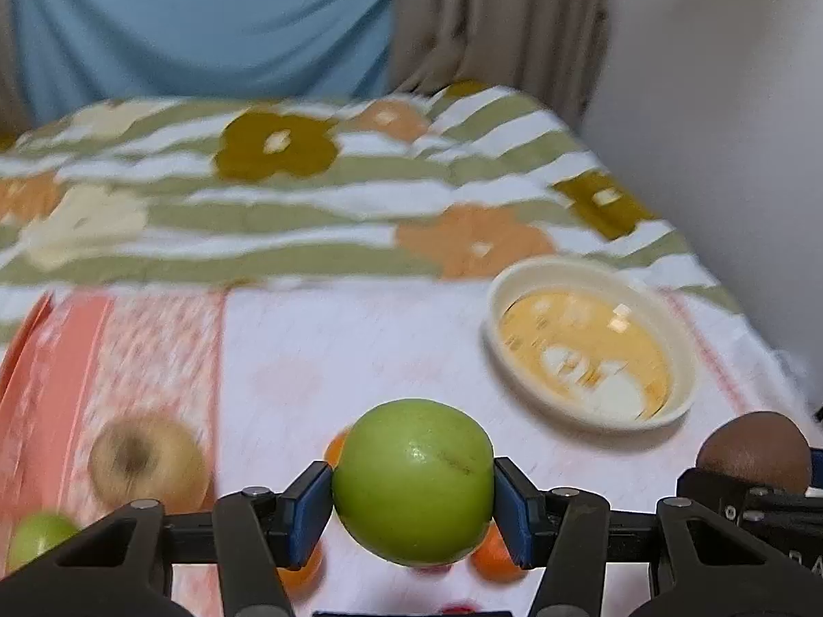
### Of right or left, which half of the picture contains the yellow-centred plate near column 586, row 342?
Right.

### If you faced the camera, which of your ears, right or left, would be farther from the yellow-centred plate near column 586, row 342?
Right.

